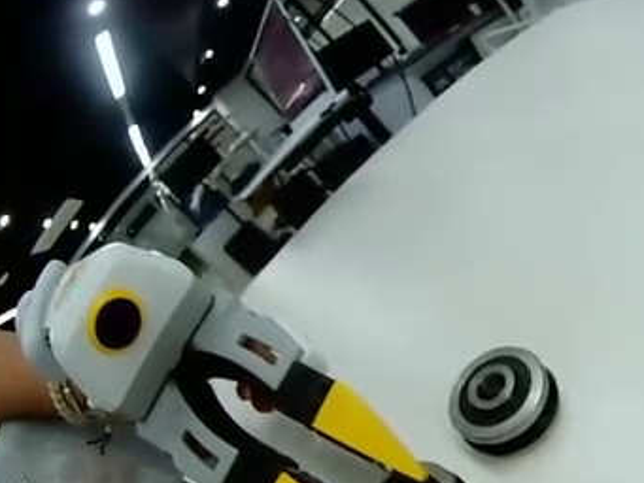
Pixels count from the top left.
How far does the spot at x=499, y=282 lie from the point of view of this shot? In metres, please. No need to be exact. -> 0.21 m.
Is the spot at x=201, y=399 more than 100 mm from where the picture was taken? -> Yes.
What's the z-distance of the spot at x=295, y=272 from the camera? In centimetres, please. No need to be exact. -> 48 cm.
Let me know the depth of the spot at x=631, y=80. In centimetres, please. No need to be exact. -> 27 cm.
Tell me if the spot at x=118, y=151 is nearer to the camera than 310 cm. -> No.
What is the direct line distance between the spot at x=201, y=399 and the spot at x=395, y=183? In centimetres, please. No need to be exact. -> 36 cm.
